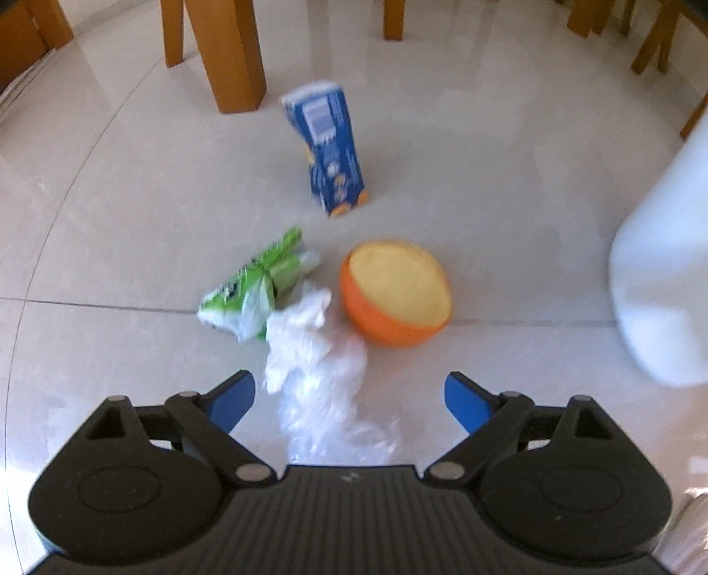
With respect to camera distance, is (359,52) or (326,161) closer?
(326,161)

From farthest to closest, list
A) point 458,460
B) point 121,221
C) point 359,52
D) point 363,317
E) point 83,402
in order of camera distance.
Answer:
1. point 359,52
2. point 121,221
3. point 83,402
4. point 363,317
5. point 458,460

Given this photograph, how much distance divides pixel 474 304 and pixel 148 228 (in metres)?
0.313

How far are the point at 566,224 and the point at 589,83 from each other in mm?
473

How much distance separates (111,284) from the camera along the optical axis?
0.260m

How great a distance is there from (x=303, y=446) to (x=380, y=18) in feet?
2.363

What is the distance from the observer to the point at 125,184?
30.9 cm

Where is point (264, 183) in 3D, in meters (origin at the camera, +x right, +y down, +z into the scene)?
(-0.085, -0.112, 0.301)

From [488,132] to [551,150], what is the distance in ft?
0.290

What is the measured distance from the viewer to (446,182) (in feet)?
0.994

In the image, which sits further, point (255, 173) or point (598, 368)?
point (255, 173)

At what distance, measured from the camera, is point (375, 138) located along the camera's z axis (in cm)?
32.6

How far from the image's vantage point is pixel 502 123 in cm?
34.7

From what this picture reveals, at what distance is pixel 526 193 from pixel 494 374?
197 millimetres

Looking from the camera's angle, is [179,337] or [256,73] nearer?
[179,337]

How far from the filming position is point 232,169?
1.017 feet

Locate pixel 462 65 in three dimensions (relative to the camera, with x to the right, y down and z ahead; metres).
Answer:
(0.173, -0.366, 0.405)

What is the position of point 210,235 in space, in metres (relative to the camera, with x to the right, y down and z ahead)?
(-0.129, -0.058, 0.279)

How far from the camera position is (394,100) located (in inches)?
14.00

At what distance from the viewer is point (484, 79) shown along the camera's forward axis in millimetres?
392

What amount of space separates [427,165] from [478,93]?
191 millimetres

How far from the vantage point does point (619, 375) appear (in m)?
0.230

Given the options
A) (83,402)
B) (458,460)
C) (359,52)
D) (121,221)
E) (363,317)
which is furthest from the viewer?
(359,52)
